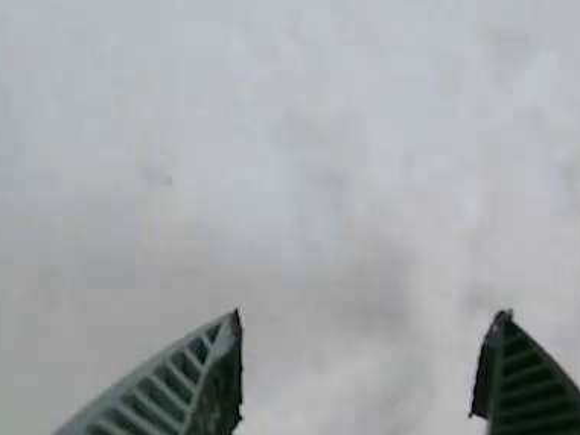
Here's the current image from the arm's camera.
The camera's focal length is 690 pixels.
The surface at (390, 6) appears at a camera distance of 0.137 metres.
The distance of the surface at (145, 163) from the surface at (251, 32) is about 0.035 metres.
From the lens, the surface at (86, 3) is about 0.140 metres away.
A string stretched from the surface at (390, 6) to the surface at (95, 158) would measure 0.068 metres.
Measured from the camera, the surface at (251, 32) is 0.139 metres away.
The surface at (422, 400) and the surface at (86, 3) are 0.107 metres apart.
